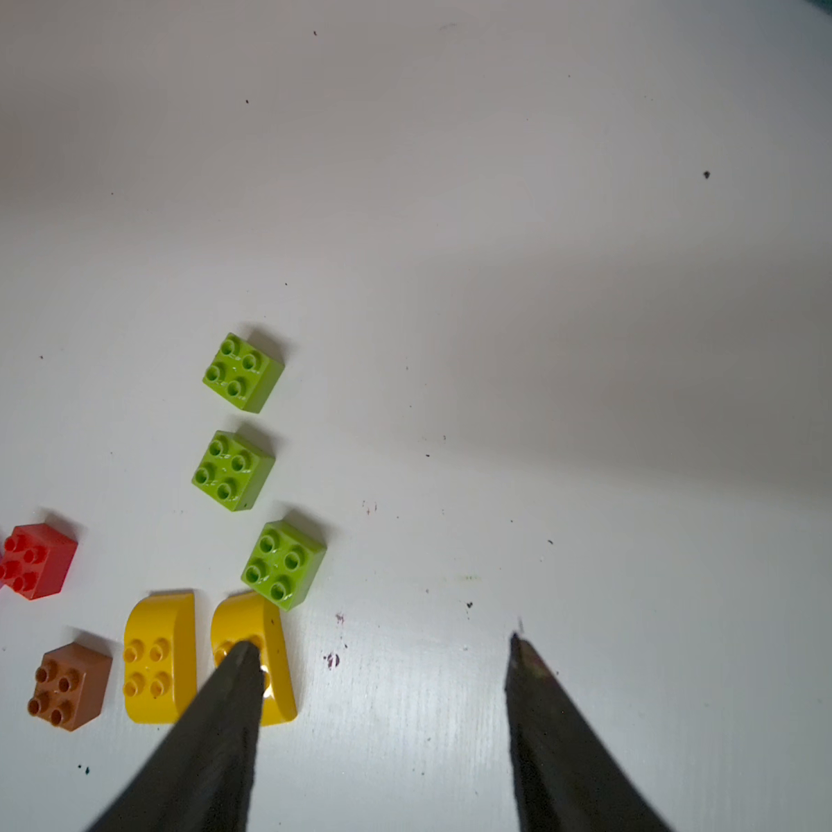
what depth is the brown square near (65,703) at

about 0.261 m

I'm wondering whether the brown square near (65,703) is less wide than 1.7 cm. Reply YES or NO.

NO

